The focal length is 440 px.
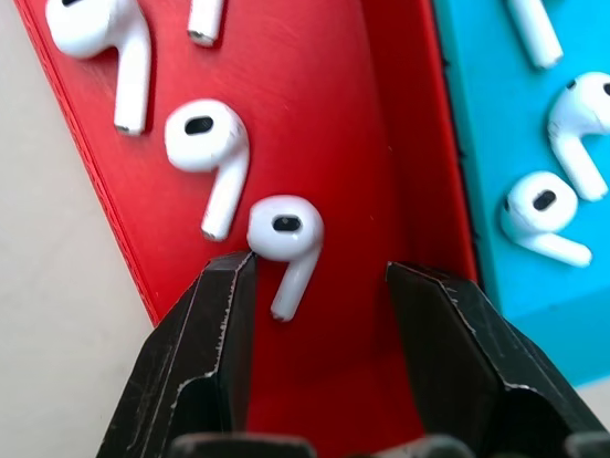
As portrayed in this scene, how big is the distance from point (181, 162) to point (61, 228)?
34 millimetres

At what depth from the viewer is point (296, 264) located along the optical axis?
0.102 m

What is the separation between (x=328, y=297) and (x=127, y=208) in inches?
2.06

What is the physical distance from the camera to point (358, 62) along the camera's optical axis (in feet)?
0.327

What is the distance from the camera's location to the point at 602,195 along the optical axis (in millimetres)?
112

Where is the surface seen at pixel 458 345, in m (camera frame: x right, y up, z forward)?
(0.025, -0.019, 0.071)

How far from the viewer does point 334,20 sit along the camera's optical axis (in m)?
0.097

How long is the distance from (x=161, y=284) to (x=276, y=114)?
0.049 meters

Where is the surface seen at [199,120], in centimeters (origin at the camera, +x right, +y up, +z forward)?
(-2.2, 2.2, 9.0)

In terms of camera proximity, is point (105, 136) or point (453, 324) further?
point (105, 136)

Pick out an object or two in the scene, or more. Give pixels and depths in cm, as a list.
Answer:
- earbuds (286, 238): 9.4 cm

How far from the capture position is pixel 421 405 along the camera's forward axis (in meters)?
0.086

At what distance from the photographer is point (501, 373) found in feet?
0.205

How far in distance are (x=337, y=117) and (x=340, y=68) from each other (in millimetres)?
11

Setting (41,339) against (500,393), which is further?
(41,339)

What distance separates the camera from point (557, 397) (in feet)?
0.200

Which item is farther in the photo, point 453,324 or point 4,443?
point 4,443

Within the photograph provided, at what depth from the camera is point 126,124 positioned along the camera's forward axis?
9.0cm
